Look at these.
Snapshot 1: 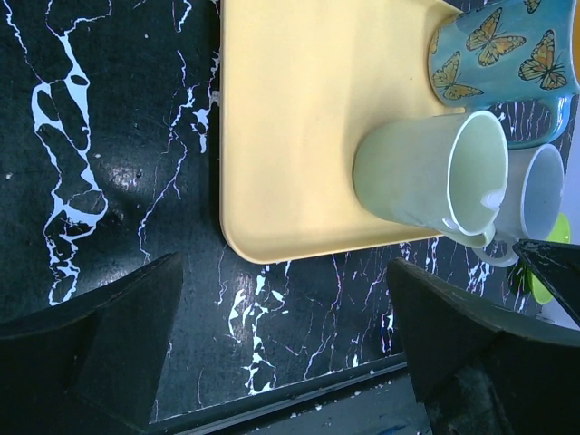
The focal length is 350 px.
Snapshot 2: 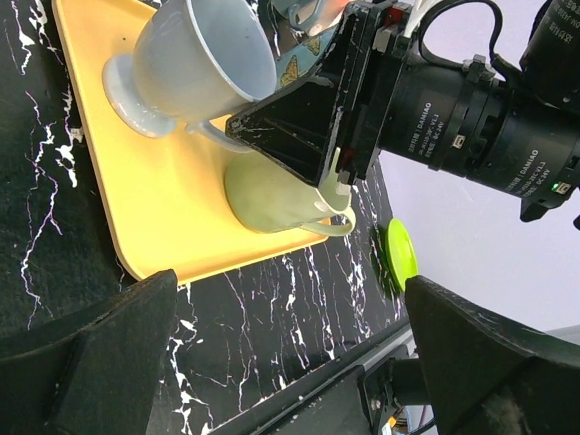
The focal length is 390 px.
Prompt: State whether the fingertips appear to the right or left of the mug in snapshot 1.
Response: left

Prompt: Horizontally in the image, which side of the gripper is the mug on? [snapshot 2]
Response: left

